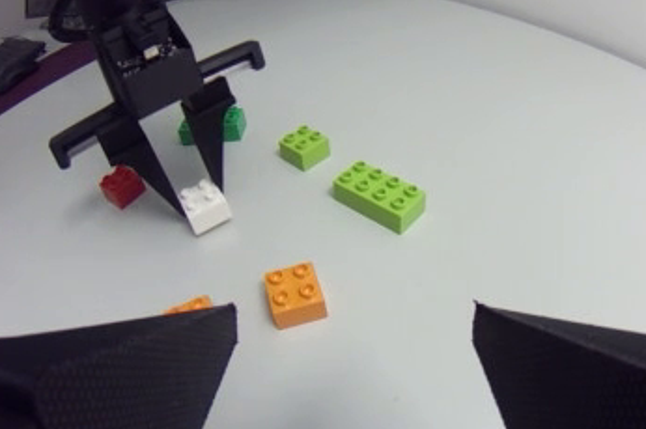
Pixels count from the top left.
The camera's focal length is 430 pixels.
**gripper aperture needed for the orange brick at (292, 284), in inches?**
1.2 inches

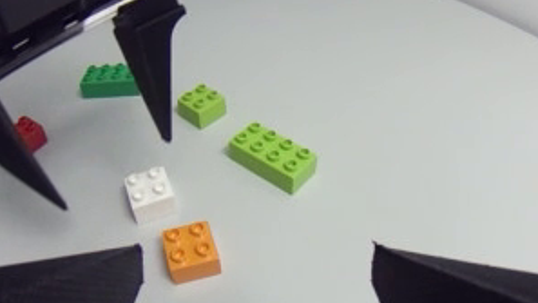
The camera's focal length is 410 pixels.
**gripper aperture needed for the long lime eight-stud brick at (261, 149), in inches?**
1.4 inches

